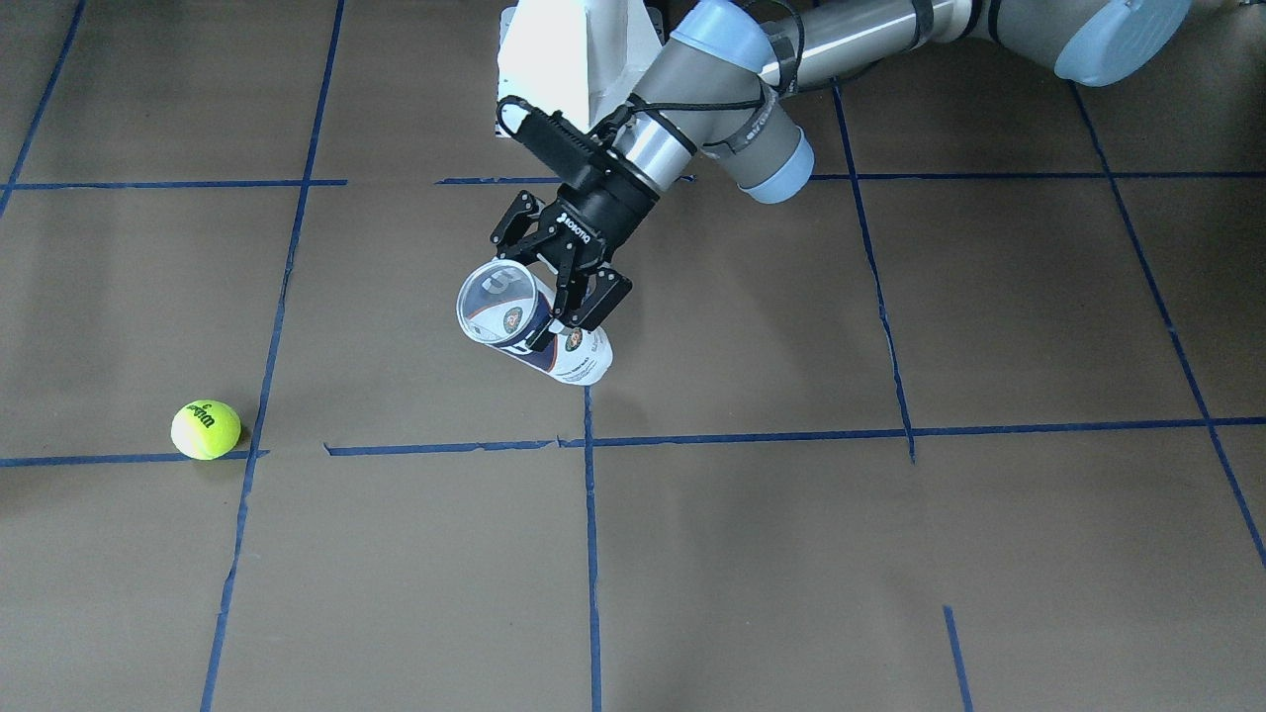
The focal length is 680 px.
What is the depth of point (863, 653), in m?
0.750
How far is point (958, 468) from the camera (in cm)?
84.4
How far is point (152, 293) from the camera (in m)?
0.887
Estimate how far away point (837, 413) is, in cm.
86.3
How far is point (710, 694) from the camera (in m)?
0.726
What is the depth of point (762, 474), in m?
0.828
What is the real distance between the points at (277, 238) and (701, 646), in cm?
75.9
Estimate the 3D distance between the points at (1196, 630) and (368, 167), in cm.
120.1
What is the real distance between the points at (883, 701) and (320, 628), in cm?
60.8
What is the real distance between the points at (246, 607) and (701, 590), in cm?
49.9
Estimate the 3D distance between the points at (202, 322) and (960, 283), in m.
1.018
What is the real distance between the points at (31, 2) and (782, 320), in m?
1.266
